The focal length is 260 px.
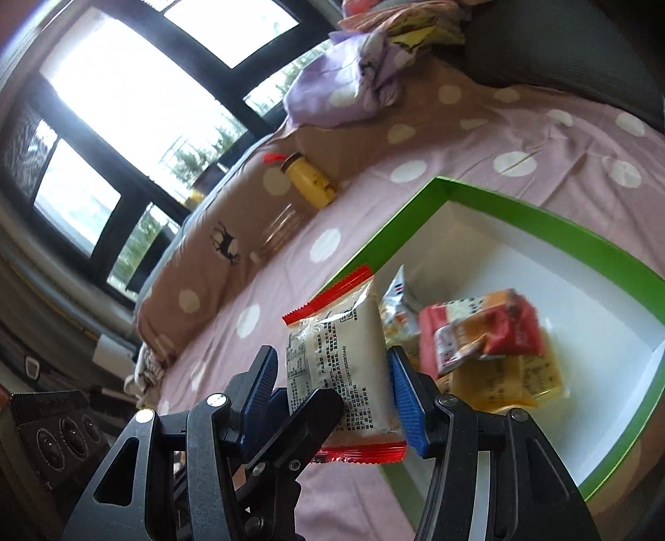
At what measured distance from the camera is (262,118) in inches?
39.42

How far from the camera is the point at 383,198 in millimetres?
401

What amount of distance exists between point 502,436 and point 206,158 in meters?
1.417

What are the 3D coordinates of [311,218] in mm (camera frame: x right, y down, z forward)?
(-42, -142, 534)

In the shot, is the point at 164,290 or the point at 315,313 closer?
the point at 315,313

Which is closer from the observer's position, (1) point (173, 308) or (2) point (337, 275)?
(2) point (337, 275)

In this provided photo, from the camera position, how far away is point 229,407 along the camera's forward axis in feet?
0.239

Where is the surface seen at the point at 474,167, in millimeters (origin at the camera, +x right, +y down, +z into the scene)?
(215, -176, 312)

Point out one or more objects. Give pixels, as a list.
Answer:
- box (560, 232)

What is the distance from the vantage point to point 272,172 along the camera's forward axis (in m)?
0.552

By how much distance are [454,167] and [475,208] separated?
0.549 feet

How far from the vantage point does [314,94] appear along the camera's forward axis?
1.513 ft

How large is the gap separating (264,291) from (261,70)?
3.637 feet

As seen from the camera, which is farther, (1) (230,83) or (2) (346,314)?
(1) (230,83)

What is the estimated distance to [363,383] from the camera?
10.5 cm

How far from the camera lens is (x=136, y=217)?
38.88 inches

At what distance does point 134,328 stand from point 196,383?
1.034 meters

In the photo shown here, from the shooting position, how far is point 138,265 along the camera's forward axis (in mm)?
1159
